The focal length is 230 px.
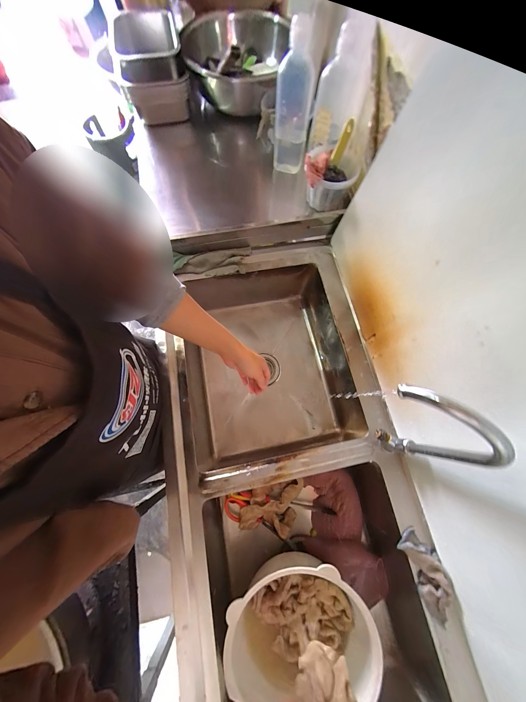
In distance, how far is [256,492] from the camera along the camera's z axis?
0.622 meters

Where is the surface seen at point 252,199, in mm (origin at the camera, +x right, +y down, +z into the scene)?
(-39, -585, 887)

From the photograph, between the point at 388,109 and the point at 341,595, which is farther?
the point at 341,595

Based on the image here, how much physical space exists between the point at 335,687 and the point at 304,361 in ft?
2.111

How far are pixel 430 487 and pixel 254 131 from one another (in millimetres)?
1032

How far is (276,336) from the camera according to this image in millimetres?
819

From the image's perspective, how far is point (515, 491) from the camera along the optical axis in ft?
1.058

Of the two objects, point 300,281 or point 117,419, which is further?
point 300,281

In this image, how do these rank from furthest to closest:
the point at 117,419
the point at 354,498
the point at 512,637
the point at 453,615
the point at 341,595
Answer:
the point at 354,498, the point at 341,595, the point at 453,615, the point at 512,637, the point at 117,419

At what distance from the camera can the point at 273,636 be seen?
54.7 cm

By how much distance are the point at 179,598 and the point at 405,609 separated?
0.545m

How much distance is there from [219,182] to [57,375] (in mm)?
1014

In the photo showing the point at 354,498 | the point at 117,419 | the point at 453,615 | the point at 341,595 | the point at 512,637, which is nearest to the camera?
the point at 117,419

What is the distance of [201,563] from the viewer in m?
0.470

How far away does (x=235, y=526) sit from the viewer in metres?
0.646

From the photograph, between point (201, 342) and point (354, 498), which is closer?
point (201, 342)

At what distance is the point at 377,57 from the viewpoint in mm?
384

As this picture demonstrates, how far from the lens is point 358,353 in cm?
59.7

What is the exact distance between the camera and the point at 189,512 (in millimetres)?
490

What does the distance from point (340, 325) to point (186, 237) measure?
0.479 metres

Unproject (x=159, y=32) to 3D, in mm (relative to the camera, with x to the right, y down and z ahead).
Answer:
(-341, -1052, 756)

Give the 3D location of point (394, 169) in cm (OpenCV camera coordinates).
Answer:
(28.8, -39.8, 50.2)

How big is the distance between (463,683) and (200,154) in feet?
4.956
